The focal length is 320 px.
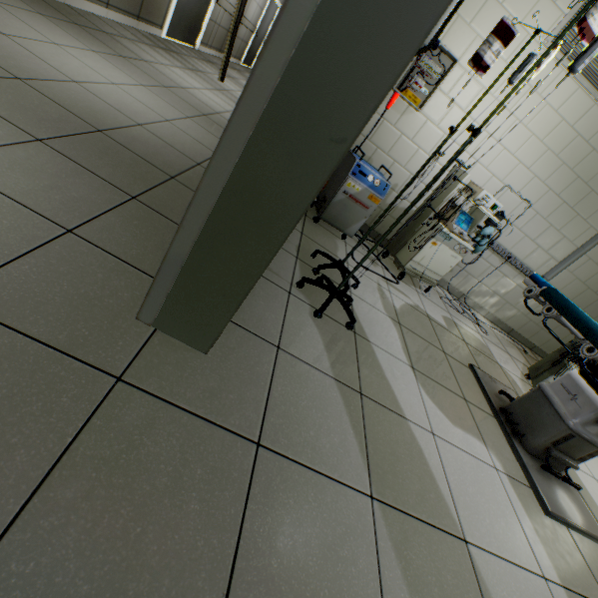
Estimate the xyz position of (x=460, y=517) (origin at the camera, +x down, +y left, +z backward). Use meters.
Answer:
(0.96, -0.71, -1.43)

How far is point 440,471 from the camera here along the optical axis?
1.57 metres

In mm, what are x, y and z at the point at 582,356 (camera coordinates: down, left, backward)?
(357, -1755, -1999)

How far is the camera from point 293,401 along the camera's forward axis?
52.4 inches

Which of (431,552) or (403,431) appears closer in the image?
(431,552)

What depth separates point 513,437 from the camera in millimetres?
2233

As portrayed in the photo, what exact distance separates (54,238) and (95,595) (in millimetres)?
1136

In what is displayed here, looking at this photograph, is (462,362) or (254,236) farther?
(462,362)

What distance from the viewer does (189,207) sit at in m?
0.92

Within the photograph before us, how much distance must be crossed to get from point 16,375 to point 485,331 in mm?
4406

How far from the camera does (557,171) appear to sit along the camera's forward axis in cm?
352

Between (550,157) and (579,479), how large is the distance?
3.13 meters

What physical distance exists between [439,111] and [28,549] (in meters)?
4.14

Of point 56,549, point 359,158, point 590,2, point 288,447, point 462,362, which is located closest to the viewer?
point 56,549

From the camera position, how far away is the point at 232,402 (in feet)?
3.80

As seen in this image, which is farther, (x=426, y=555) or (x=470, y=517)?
(x=470, y=517)

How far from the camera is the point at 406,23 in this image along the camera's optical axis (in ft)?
2.21

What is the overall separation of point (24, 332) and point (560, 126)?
4626 mm

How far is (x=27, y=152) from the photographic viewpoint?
147cm

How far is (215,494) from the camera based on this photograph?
912mm

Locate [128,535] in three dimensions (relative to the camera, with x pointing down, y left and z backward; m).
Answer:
(0.55, 0.40, -0.74)

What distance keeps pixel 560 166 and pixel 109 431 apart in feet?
15.2

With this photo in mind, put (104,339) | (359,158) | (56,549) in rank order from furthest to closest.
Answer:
1. (359,158)
2. (104,339)
3. (56,549)
